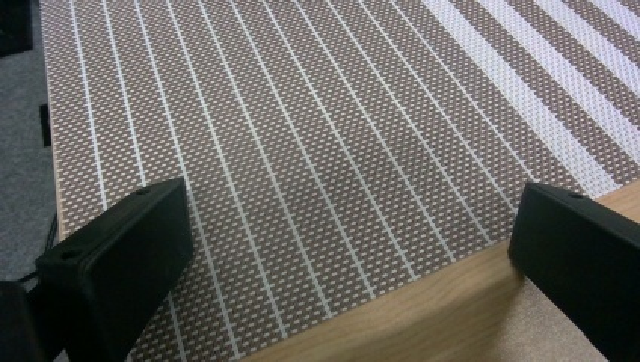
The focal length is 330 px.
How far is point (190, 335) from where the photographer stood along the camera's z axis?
85mm

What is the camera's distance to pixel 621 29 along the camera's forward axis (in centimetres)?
13.4

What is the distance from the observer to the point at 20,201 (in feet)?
2.357

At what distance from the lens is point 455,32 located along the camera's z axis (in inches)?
5.24

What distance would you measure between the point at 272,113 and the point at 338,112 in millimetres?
23

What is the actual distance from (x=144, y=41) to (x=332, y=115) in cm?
8.4

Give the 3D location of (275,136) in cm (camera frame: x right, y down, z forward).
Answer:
(-1.5, -1.5, 11.1)

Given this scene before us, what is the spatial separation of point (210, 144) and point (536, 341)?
0.363 feet

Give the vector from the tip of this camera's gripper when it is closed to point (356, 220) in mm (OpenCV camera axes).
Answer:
(1, 5, -14)

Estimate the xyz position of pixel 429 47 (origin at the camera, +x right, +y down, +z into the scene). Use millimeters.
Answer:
(44, -53, 129)

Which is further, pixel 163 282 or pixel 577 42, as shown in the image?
pixel 577 42

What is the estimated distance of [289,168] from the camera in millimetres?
106

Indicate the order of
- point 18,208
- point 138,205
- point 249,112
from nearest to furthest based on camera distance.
point 138,205 → point 249,112 → point 18,208

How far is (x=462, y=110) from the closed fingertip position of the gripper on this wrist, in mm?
52

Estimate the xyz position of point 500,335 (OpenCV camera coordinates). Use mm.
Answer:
(47, 41, 85)

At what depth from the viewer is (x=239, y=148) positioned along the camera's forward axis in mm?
109

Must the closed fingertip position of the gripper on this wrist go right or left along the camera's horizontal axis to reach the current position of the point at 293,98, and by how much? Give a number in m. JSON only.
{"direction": "left", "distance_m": 0.020}

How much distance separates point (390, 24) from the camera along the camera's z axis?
0.443ft

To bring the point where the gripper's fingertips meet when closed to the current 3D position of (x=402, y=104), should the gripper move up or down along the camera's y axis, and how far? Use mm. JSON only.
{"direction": "up", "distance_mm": 34}

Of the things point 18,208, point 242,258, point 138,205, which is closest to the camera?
point 138,205

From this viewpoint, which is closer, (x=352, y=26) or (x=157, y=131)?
(x=157, y=131)

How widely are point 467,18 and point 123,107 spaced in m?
0.141

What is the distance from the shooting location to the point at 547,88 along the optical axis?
120mm

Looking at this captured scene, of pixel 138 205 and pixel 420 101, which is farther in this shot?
pixel 420 101

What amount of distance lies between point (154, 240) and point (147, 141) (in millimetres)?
53

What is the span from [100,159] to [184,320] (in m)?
0.061

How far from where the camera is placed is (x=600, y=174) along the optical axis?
0.345 ft
